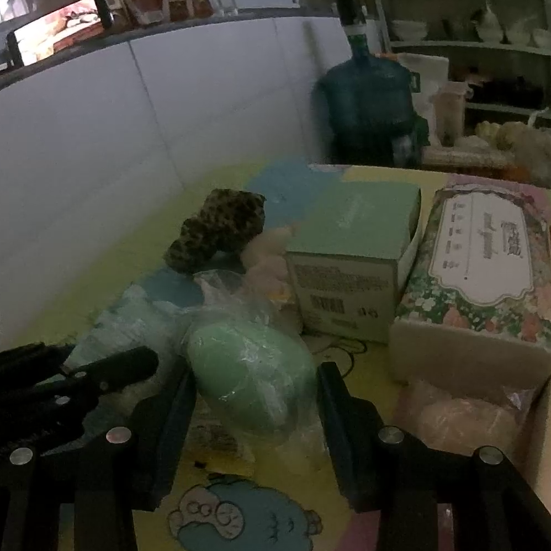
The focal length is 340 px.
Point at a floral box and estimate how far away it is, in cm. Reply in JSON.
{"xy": [475, 328], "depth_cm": 12.1}
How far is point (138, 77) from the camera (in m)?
0.41
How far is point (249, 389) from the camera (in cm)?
9.7
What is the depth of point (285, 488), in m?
0.14
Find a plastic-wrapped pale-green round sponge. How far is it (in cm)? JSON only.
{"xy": [252, 372], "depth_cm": 9.8}
